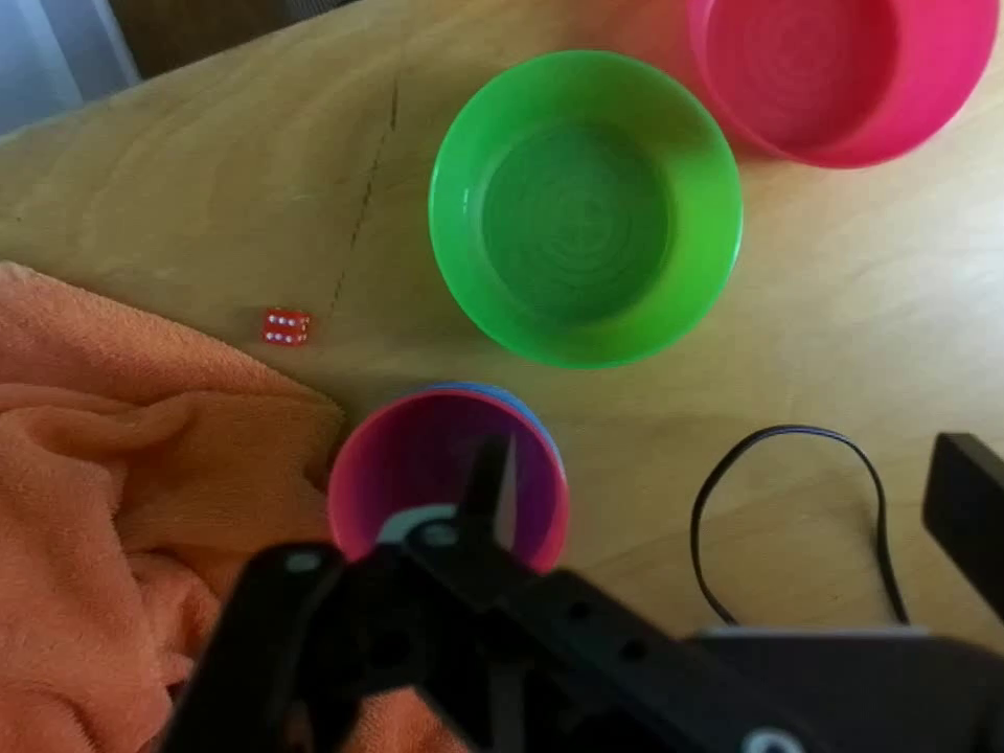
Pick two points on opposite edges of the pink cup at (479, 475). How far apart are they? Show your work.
Real size ≈ 7.4 cm
Edge pixels: (334, 467), (565, 481)
Size in pixels = √((565 − 334)² + (481 − 467)²) = 231 px
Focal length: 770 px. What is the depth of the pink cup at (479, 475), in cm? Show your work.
Distance from the camera = focal length × real size / size in pixels = 770 × 7.4 / 231 = 24.7 cm
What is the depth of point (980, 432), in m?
0.358
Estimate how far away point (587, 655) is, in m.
0.083
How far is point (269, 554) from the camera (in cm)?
10.7
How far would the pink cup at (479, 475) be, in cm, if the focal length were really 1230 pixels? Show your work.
Distance from the camera = focal length × real size / size in pixels = 1230 × 7.4 / 231 = 39.4 cm
